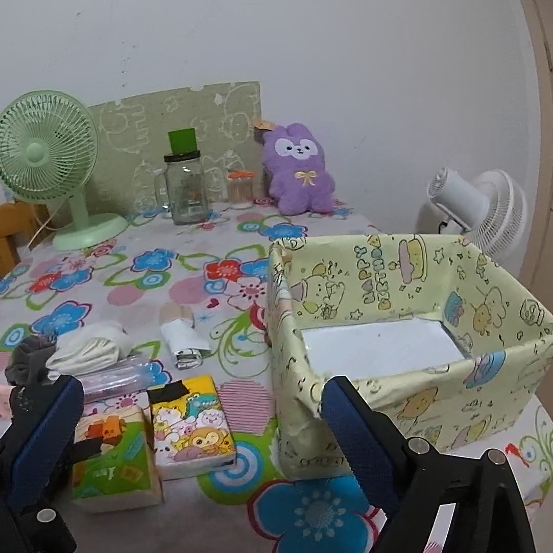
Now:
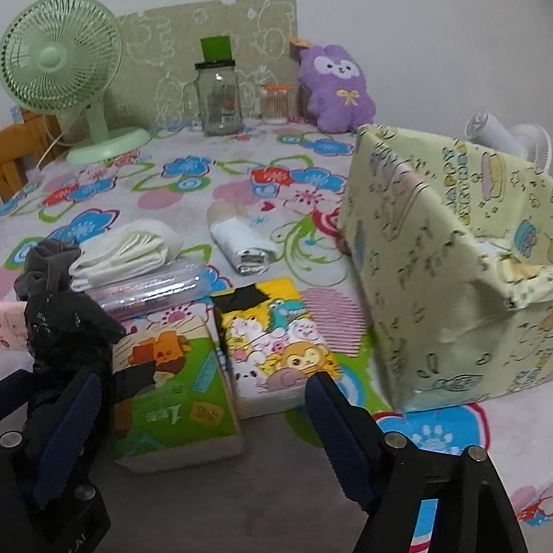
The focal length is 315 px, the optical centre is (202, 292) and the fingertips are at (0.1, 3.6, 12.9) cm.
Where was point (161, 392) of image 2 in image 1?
[104, 458]
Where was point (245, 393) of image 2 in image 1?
[159, 462]
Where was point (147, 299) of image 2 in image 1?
[103, 389]
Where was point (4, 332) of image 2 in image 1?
out of view
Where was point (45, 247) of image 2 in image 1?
[28, 345]
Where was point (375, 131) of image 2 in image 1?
[282, 247]
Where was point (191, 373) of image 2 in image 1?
[124, 446]
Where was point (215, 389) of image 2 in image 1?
[140, 458]
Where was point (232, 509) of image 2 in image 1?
[151, 542]
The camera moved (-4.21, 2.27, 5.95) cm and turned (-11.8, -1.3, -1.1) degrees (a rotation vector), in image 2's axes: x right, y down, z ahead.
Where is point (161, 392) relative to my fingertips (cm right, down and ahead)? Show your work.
In image 1: (104, 458)
Lens distortion: too large to triangulate
Depth ≈ 13.6 cm
Right of the camera ≈ -1.9 cm
Down from the camera ≈ 4.5 cm
Offset = (right, down, depth) - fingertips = (-1.9, 4.5, 13.6) - (0.1, 3.6, 12.9) = (-2.0, 0.9, 0.7) cm
Between the fingers? maybe
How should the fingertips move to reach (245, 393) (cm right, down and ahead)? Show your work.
In image 1: (159, 462)
Lens distortion: too large to triangulate
Depth ≈ 13.1 cm
Right of the camera ≈ 1.9 cm
Down from the camera ≈ 4.4 cm
Offset = (right, down, depth) - fingertips = (1.9, 4.4, 13.1) - (0.1, 3.6, 12.9) = (1.8, 0.8, 0.2) cm
Between the fingers? yes
